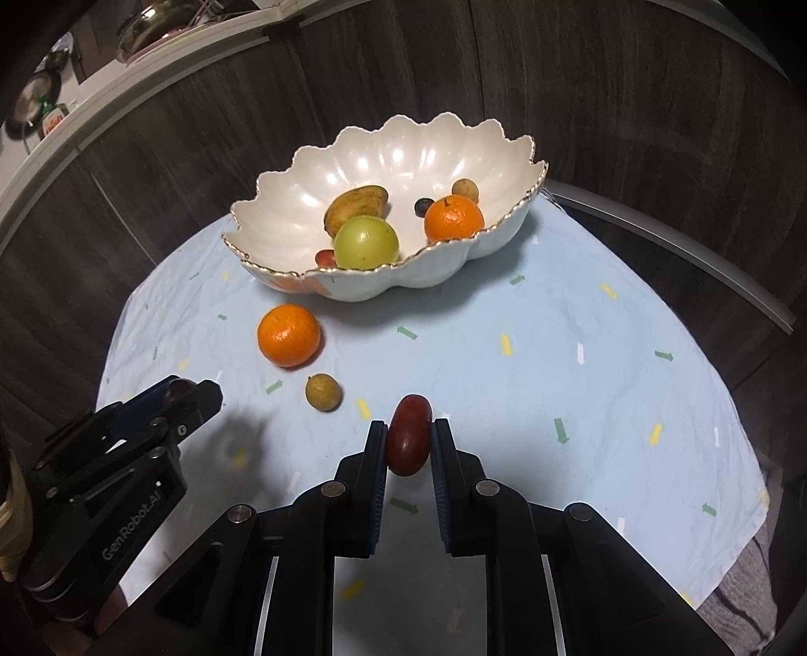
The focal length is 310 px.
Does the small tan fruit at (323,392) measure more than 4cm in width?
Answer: no
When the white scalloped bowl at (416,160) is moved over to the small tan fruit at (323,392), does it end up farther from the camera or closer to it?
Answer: closer
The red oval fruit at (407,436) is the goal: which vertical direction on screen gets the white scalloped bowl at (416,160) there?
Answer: down
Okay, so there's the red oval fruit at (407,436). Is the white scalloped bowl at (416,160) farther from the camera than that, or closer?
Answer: farther
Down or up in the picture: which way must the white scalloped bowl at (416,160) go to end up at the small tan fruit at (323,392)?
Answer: down
